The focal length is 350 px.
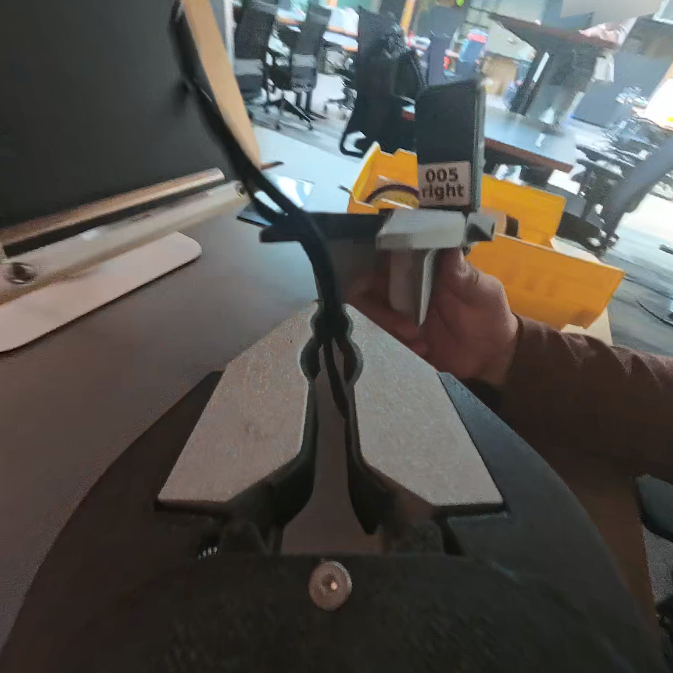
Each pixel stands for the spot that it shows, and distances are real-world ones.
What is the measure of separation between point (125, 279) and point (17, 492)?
20.1 cm

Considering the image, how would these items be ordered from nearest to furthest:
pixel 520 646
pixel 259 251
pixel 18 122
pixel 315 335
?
pixel 520 646, pixel 315 335, pixel 18 122, pixel 259 251

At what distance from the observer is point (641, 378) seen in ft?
0.89

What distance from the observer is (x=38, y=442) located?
215mm

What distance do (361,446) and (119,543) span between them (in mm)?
46

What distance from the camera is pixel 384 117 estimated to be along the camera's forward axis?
1.85 metres

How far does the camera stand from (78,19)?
0.23 metres

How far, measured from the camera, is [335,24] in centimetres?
471.6

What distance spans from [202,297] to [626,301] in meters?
2.81

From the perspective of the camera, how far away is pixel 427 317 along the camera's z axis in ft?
0.83

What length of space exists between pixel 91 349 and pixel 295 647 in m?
0.29

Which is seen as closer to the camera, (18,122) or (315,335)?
(315,335)

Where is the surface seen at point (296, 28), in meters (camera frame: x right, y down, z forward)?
(-0.383, -2.926, 3.374)

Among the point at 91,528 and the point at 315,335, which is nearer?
the point at 91,528

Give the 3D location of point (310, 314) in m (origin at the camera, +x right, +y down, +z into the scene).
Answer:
(-0.009, -0.007, 0.120)

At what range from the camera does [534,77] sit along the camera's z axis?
94.39 inches

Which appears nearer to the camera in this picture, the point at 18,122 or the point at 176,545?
the point at 176,545

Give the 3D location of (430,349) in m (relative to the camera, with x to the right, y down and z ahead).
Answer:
(0.070, 0.010, 0.266)

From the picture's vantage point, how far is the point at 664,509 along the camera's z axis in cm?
34.9

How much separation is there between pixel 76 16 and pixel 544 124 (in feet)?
8.70

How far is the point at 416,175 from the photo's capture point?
0.52m

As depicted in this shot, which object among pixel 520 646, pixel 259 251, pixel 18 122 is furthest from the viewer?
pixel 259 251
